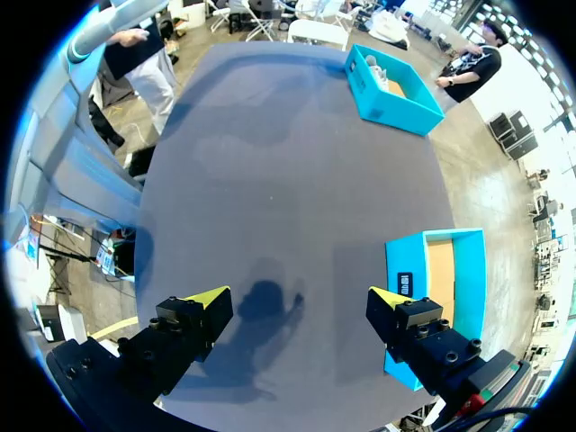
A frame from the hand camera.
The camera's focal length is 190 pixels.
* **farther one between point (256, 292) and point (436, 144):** point (436, 144)
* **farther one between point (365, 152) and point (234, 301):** point (365, 152)
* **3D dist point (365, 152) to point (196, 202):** 47.6 centimeters
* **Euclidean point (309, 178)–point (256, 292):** 29.1 centimeters
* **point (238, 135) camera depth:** 45.7 centimeters
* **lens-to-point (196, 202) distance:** 39.9 centimeters
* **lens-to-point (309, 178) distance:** 45.6 centimeters
